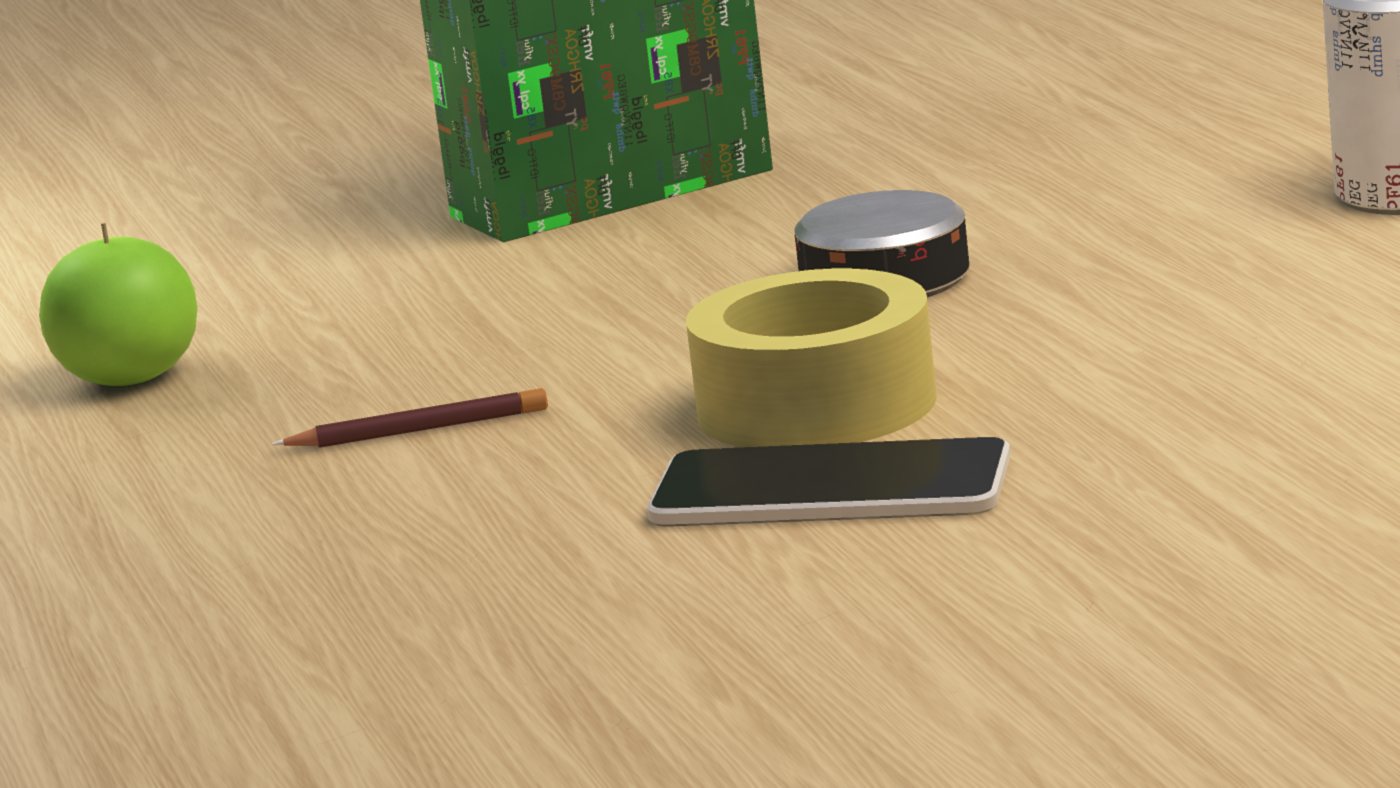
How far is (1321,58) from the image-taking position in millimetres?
2243

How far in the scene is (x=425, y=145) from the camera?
2.285 m

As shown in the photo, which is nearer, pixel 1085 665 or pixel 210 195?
pixel 1085 665

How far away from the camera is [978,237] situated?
200.2 cm

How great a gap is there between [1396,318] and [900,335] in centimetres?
24.5

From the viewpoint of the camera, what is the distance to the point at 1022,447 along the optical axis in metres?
1.715

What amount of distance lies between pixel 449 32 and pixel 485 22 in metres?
0.034

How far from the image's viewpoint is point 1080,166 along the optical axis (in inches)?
82.61

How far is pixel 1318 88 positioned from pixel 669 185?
1.217 ft

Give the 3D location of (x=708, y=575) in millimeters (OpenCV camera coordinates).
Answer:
(4, 75, 1618)

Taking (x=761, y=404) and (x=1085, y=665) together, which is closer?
(x=1085, y=665)

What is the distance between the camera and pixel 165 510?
176.2 centimetres

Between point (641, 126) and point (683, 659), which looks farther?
point (641, 126)

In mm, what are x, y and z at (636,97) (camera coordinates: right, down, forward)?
(-34, -159, 2104)

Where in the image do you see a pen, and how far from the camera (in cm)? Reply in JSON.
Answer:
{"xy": [420, 419], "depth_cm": 181.8}

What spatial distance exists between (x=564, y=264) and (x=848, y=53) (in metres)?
0.394

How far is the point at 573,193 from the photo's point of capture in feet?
6.888

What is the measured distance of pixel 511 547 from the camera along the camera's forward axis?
5.486 feet
